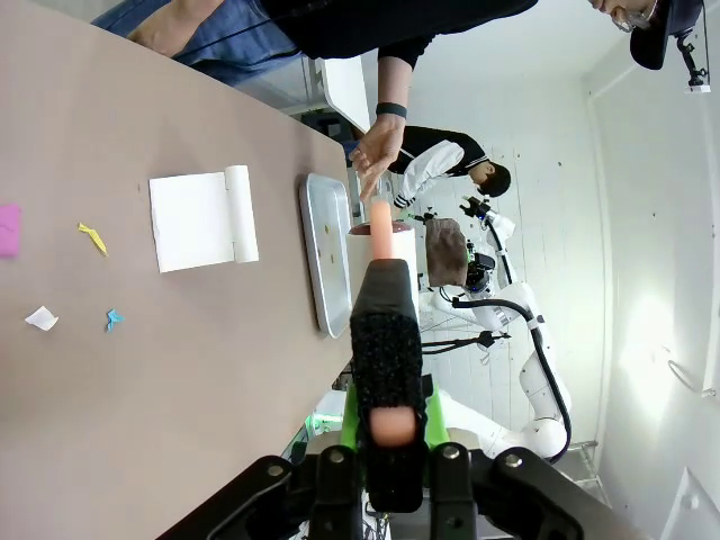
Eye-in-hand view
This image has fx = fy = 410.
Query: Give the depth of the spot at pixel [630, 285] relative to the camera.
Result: 2730 millimeters
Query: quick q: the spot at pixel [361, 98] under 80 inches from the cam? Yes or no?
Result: yes
